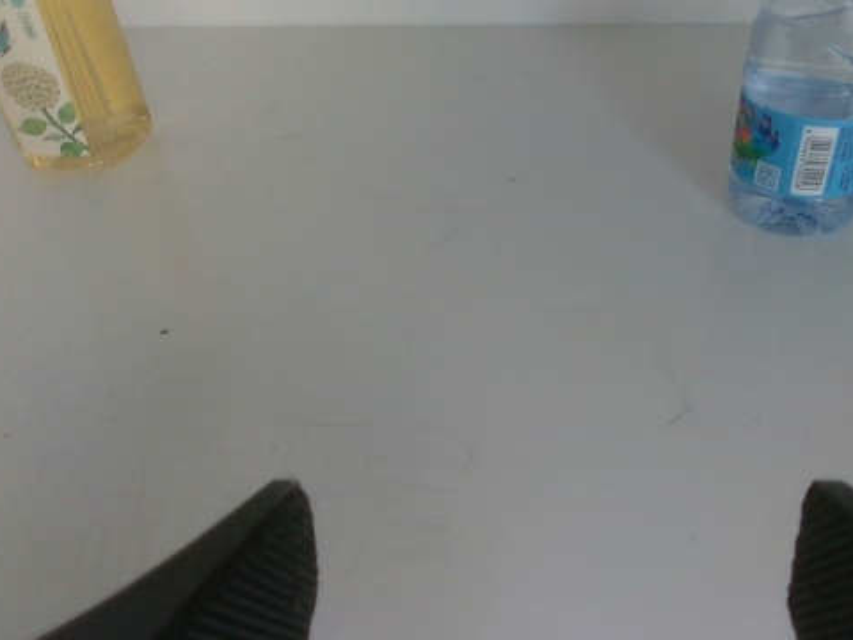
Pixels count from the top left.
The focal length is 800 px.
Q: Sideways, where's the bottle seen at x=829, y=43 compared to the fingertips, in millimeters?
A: Right: 115 millimetres
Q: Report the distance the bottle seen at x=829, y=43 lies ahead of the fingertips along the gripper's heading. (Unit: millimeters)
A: 234 millimetres
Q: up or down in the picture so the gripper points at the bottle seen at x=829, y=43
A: Up
